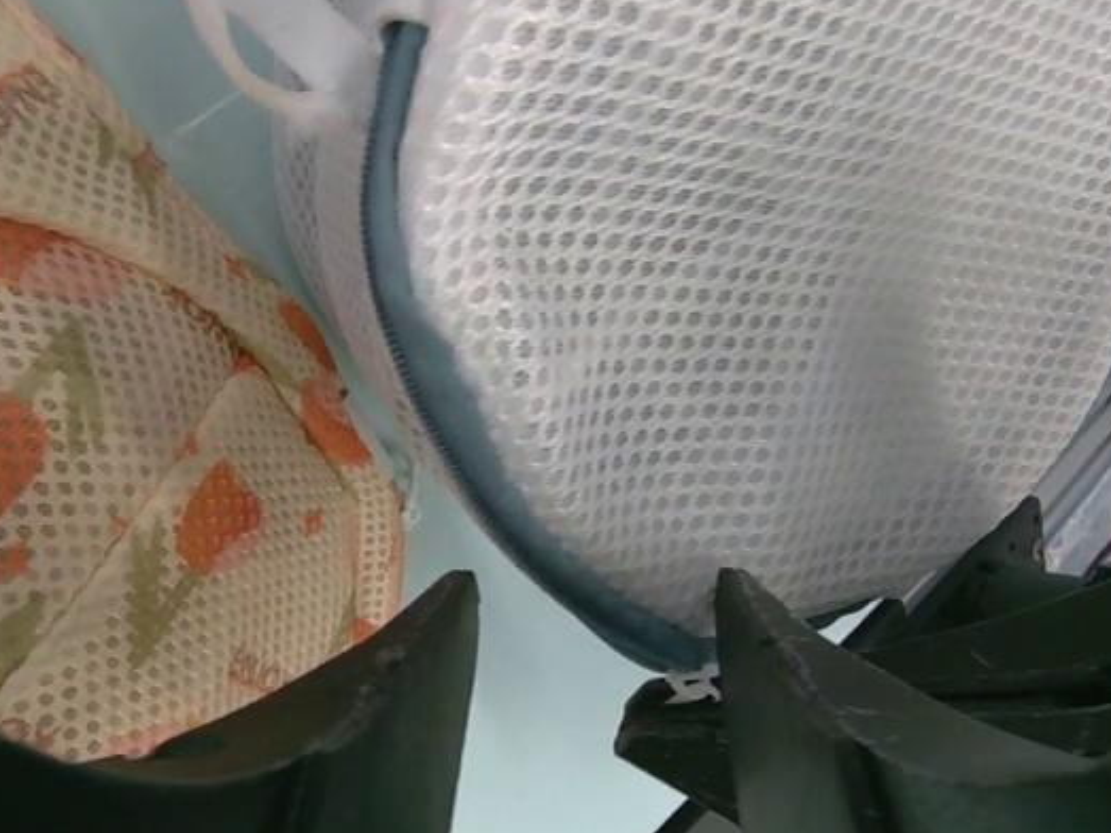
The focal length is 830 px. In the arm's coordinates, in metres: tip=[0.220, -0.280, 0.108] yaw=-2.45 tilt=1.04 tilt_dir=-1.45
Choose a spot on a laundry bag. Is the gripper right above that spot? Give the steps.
Laundry bag: pixel (160, 519)
Where the gripper would land: (594, 587)
Gap right in the image ≈ -0.057 m
Gap up in the image ≈ 0.012 m
Image right, in the arm's axes = (cos(yaw), sin(yaw)) = (cos(-2.45), sin(-2.45)) = (-0.770, -0.638)
Image up, in the arm's axes = (-sin(yaw), cos(yaw)) = (0.638, -0.770)
Move = gap right × image right + gap up × image up = -0.057 × (-0.770, -0.638) + 0.012 × (0.638, -0.770) = (0.052, 0.027) m
Target = tip + move = (0.220, -0.280) + (0.052, 0.027) = (0.272, -0.253) m
Length of the move = √(0.052² + 0.027²) = 0.059 m
Lined up (within 0.02 m)? 0.059 ≥ 0.02, so no
